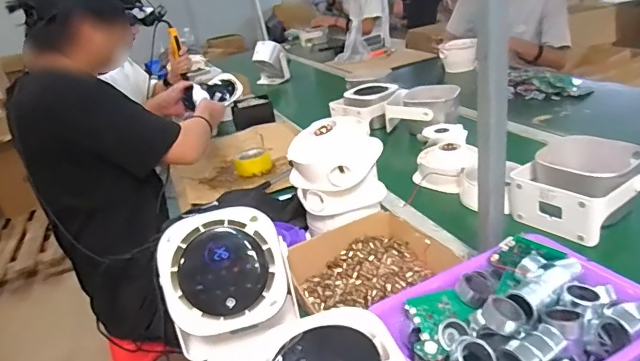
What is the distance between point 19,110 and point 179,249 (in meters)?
0.689

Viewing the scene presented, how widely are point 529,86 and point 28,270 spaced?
2421 millimetres

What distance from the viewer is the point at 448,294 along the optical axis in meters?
0.538

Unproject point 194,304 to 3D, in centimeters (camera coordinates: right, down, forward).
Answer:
(-15.1, 14.9, 55.1)

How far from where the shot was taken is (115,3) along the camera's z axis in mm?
1198

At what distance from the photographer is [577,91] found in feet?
4.348

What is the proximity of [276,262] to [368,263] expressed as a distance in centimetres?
16.8

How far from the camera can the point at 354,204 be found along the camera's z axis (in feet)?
2.421

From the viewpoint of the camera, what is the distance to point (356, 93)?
4.585 ft

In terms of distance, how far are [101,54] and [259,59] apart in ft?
4.038

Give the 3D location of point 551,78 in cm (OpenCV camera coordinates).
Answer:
(69.8, -30.8, 135.1)

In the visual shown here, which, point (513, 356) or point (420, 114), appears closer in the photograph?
point (513, 356)

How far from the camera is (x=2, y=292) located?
2.319 meters

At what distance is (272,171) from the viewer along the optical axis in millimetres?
1152

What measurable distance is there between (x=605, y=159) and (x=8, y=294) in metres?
2.633

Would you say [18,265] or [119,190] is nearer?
[119,190]

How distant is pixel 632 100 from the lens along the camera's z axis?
4.037ft

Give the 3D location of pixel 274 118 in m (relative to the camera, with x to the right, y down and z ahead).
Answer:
(-0.160, -0.220, 1.606)

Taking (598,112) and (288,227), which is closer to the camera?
(288,227)

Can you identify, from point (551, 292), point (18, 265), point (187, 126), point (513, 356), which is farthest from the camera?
point (18, 265)

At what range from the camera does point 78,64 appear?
3.280 feet

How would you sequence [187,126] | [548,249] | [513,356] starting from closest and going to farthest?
[513,356], [548,249], [187,126]

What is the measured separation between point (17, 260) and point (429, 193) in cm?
222.0
